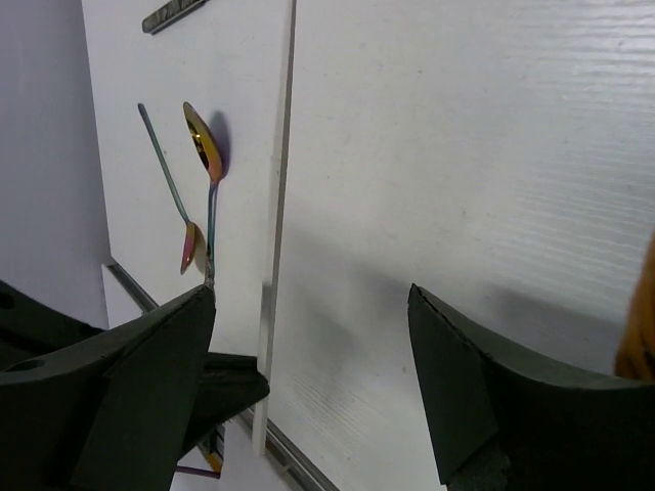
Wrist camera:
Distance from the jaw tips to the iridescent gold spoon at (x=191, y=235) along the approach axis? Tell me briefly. Around 176mm to go.
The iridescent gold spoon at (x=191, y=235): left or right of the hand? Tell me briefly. Looks like left.
